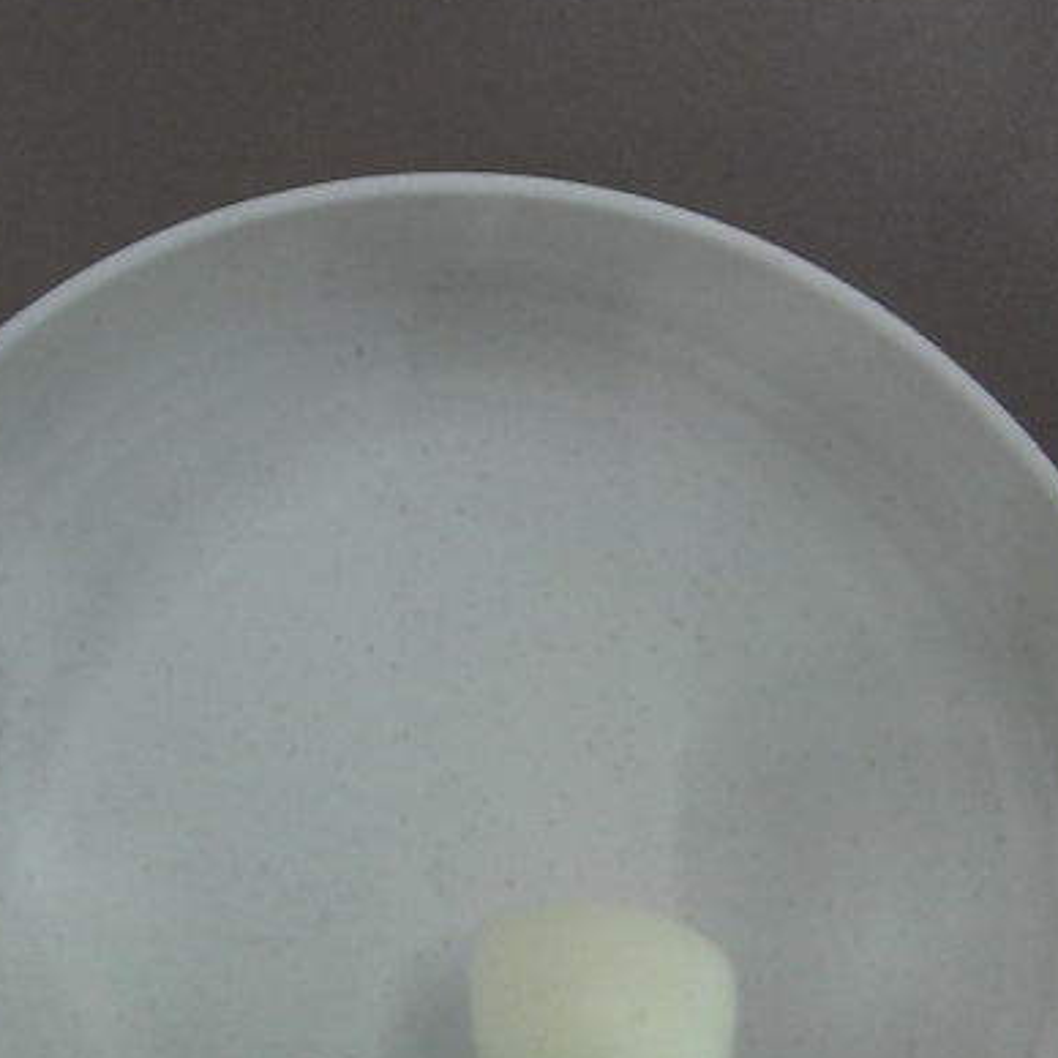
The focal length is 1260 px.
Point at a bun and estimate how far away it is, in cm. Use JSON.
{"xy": [606, 1021], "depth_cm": 16.8}
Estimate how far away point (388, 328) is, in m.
0.186
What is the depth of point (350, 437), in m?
0.190
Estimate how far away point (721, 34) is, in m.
0.190
